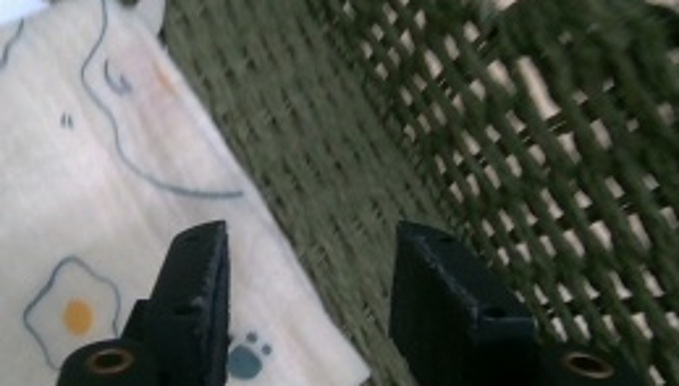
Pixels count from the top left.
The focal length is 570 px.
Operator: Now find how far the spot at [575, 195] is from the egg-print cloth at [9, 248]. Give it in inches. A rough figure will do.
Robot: approximately 6 in
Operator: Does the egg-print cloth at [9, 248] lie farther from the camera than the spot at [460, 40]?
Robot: no
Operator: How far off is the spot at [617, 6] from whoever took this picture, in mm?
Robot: approximately 136 mm
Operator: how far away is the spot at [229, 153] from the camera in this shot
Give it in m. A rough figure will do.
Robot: approximately 0.18 m
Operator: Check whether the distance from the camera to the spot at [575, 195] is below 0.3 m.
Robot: yes
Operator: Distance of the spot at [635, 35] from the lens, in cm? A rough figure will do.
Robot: approximately 14 cm
